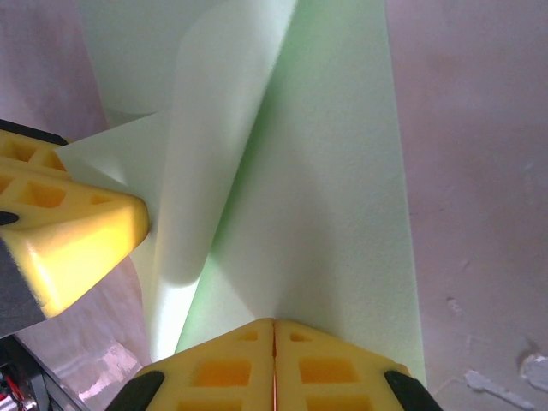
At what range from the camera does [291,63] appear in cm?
6.9

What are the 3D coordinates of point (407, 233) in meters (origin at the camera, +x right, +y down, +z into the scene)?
(0.025, 0.005, 0.064)

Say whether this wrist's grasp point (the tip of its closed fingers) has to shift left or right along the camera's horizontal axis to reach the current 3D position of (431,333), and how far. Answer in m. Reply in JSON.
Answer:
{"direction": "right", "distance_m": 0.031}

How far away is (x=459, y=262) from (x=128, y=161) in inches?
3.59

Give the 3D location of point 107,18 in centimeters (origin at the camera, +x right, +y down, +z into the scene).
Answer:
(-5.2, -5.9, 10.4)

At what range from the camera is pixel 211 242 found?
0.100m

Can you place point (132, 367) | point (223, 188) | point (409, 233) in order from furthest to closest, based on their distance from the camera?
point (132, 367) → point (223, 188) → point (409, 233)

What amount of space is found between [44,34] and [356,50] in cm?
13.3

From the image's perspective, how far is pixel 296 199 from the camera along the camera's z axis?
78 mm

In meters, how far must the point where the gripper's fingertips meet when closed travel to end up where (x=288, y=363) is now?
0.027

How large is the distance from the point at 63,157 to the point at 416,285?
0.102 meters

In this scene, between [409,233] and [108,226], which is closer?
[409,233]

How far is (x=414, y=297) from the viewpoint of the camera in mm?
67

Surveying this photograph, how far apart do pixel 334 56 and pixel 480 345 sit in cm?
6.0

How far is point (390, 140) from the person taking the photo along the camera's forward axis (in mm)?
62

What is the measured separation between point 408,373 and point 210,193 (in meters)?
0.063

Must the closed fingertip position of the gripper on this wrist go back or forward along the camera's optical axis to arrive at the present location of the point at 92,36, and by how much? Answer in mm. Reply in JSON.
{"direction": "forward", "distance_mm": 18}

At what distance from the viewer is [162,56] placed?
0.093 meters

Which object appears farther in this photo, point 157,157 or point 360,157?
point 157,157

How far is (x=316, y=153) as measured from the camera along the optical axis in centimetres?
7.2

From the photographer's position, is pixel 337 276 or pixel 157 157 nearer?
pixel 337 276

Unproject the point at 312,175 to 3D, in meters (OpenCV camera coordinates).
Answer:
(0.008, -0.007, 0.073)

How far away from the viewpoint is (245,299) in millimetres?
98

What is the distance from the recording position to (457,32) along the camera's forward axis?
0.051 meters

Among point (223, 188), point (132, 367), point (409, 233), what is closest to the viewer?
point (409, 233)

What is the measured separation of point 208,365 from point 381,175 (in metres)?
0.052

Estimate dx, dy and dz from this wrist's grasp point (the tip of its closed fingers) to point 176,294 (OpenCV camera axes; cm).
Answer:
(-3.3, -0.7, 1.9)
